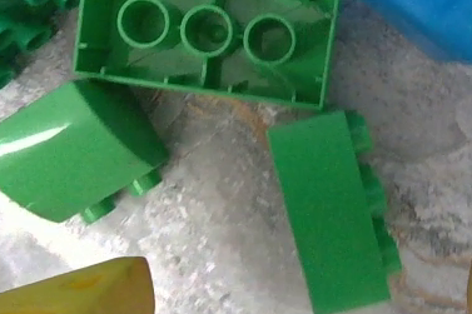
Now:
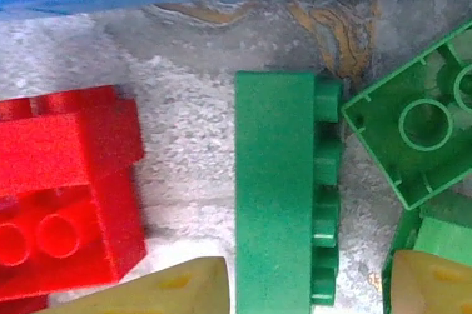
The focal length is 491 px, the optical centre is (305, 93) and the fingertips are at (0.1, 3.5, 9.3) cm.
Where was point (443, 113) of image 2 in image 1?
[164, 24]
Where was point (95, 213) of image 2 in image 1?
out of view
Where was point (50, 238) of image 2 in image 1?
out of view
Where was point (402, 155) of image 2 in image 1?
[104, 28]
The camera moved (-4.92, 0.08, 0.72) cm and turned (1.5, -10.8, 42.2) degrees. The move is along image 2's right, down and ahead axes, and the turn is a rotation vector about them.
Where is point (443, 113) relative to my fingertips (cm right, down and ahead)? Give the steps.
Same point in image 1: (164, 24)
Lens distortion: small
With the camera's turn undone = (164, 24) rotated by (-1.5, 10.8, -42.2) degrees = (248, 115)
Disparity in x = 248 - 443 = -195 px
Pixels from centre = 248 - 305 = -57 px
Depth = (focal length * move right - pixels from centre * move ahead) / disparity = (491 * (-4.92) - (-57) * 0.72) / (-195) = (-2415.72 - (-41.04)) / (-195) = -2374.68 / (-195) = 12.2 cm
Right of the camera = (x - centre x) * depth / focal length = (443 - 305) * 12.2 / 491 = 3.4 cm
Down from the camera = (y - centre y) * depth / focal length = (113 - 93) * 12.2 / 491 = 0.5 cm
From the fingertips = (right, down, depth) - fingertips = (3.4, 0.5, 12.2) - (0.1, 3.5, 9.3) = (3.3, -3.0, 2.9) cm
If I closed now, would that point be between the fingertips? no
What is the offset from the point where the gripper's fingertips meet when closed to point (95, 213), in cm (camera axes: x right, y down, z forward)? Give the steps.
Same point in image 1: out of view, so can't triangulate
Depth ~ 14.0 cm
Right of the camera = (x - centre x) * depth / focal length = (95 - 305) * 14.0 / 491 = -6.0 cm
Down from the camera = (y - centre y) * depth / focal length = (213 - 93) * 14.0 / 491 = 3.4 cm
From the fingertips = (right, down, depth) - fingertips = (-6.0, 3.4, 14.0) - (0.1, 3.5, 9.3) = (-6.1, -0.1, 4.7) cm
If I closed now, would that point be between the fingertips? no
